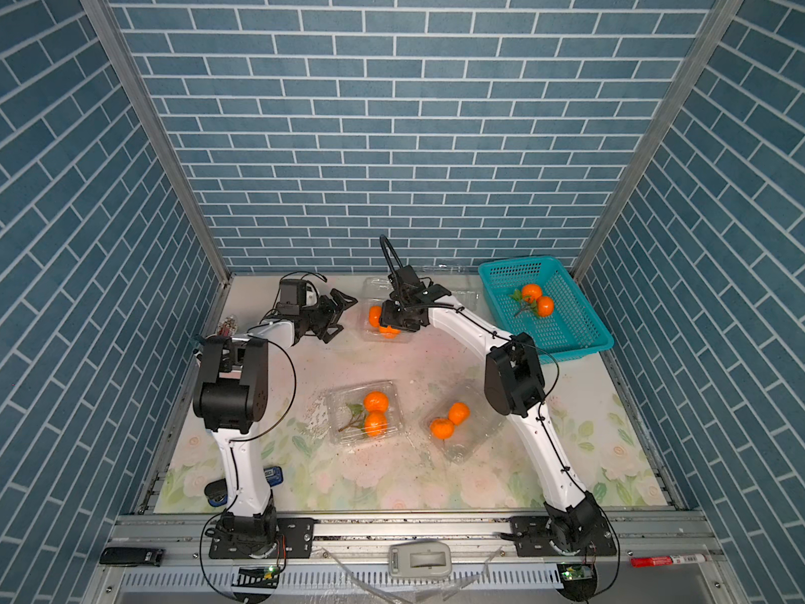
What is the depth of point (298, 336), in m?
0.80
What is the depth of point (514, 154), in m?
0.95
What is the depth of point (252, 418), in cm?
55.1
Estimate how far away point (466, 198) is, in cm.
104.8
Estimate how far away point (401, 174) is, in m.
0.99
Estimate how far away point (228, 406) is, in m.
0.55
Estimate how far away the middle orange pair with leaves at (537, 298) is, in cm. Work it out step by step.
True size ≈ 11.3 cm
Edge pixels: (520, 288), (554, 309)
Size in pixels = √((554 − 520)² + (309 − 288)²) = 40 px
Focal length ≈ 370 px
Depth = focal length × true size / size in pixels = 370 × 11.3 / 40 = 104.5 cm
